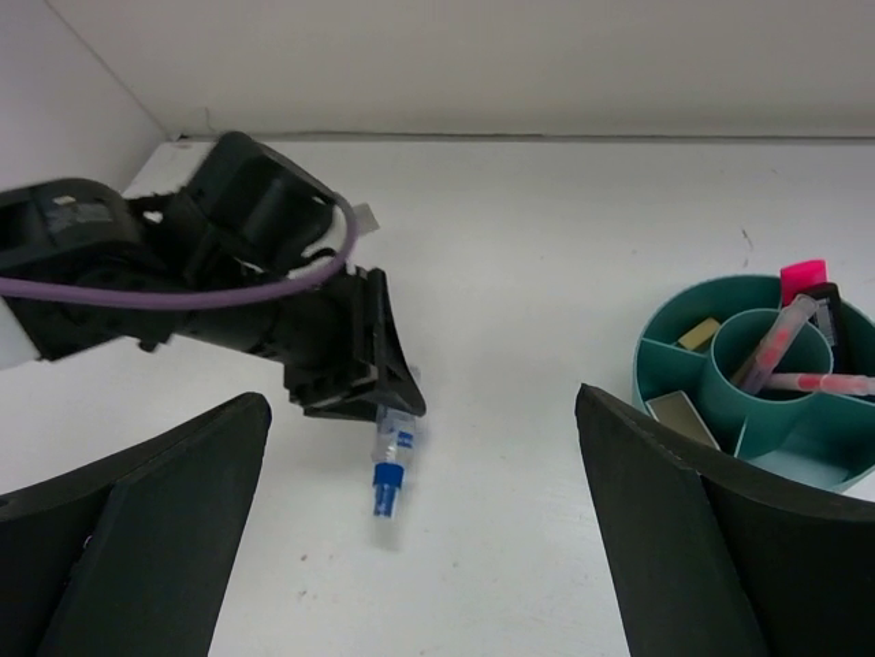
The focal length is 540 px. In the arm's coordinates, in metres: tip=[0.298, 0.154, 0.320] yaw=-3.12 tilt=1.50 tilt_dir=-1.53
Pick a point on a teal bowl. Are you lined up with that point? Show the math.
Teal bowl: at (800, 440)
Spot straight below the gripper: (550, 592)
Error right in the image ≈ 0.184 m
Error up in the image ≈ 0.080 m
Image right, in the arm's axes = (cos(yaw), sin(yaw)) = (cos(-3.12), sin(-3.12)) = (-1.000, -0.022)
Image up, in the arm's axes = (-sin(yaw), cos(yaw)) = (0.022, -1.000)
Move = error right × image right + error up × image up = 0.184 × (-1.000, -0.022) + 0.080 × (0.022, -1.000) = (-0.182, -0.084) m
Goal = tip + move = (0.298, 0.154) + (-0.182, -0.084) = (0.116, 0.070) m
Distance to move = √((-0.182)² + (-0.084)²) = 0.200 m
Lined up (within 0.02 m)? 0.200 ≥ 0.02, so no
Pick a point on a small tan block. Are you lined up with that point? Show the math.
Small tan block: at (699, 333)
Spot straight below the gripper: (550, 592)
Error right in the image ≈ 0.135 m
Error up in the image ≈ 0.156 m
Image right, in the arm's axes = (cos(yaw), sin(yaw)) = (cos(-3.12), sin(-3.12)) = (-1.000, -0.022)
Image up, in the arm's axes = (-sin(yaw), cos(yaw)) = (0.022, -1.000)
Move = error right × image right + error up × image up = 0.135 × (-1.000, -0.022) + 0.156 × (0.022, -1.000) = (-0.132, -0.159) m
Goal = tip + move = (0.298, 0.154) + (-0.132, -0.159) = (0.166, -0.005) m
Distance to move = √((-0.132)² + (-0.159)²) = 0.207 m
Lined up (within 0.02 m)? 0.207 ≥ 0.02, so no
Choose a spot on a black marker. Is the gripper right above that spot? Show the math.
Black marker: at (820, 307)
Spot straight below the gripper: (550, 592)
Error right in the image ≈ 0.190 m
Error up in the image ≈ 0.125 m
Image right, in the arm's axes = (cos(yaw), sin(yaw)) = (cos(-3.12), sin(-3.12)) = (-1.000, -0.022)
Image up, in the arm's axes = (-sin(yaw), cos(yaw)) = (0.022, -1.000)
Move = error right × image right + error up × image up = 0.190 × (-1.000, -0.022) + 0.125 × (0.022, -1.000) = (-0.187, -0.129) m
Goal = tip + move = (0.298, 0.154) + (-0.187, -0.129) = (0.111, 0.025) m
Distance to move = √((-0.187)² + (-0.129)²) = 0.227 m
Lined up (within 0.02 m)? 0.227 ≥ 0.02, so no
